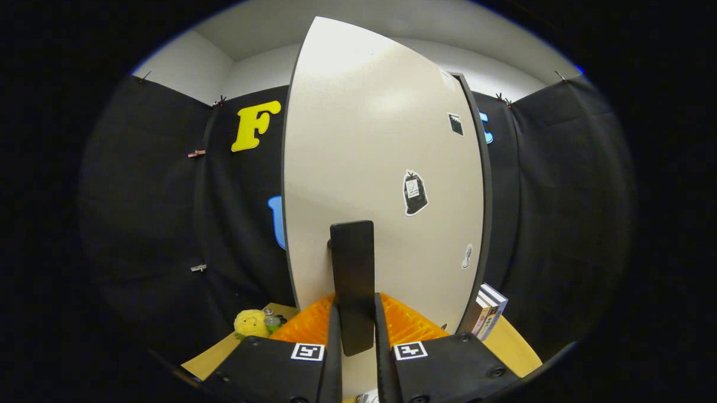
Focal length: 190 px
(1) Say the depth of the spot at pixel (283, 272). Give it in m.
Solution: I'd say 0.791 meters.
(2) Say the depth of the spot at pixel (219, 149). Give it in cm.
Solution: Estimated at 82.9 centimeters.
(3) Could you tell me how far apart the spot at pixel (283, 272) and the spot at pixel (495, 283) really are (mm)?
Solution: About 1142 millimeters apart.
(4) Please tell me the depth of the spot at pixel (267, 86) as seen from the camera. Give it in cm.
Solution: It's about 91.1 centimeters away.
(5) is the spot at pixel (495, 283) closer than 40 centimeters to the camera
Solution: no
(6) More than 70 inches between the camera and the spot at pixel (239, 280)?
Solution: no
